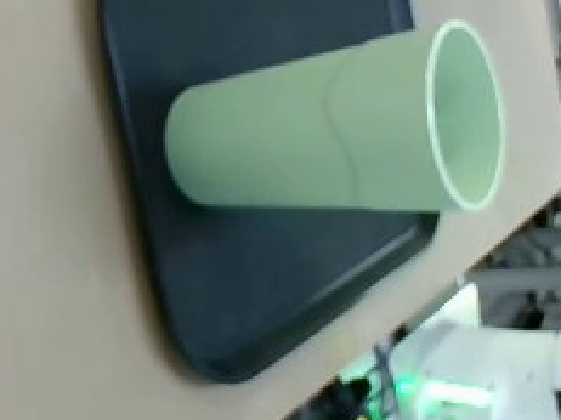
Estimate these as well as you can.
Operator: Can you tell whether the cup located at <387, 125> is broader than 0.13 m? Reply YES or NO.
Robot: NO.
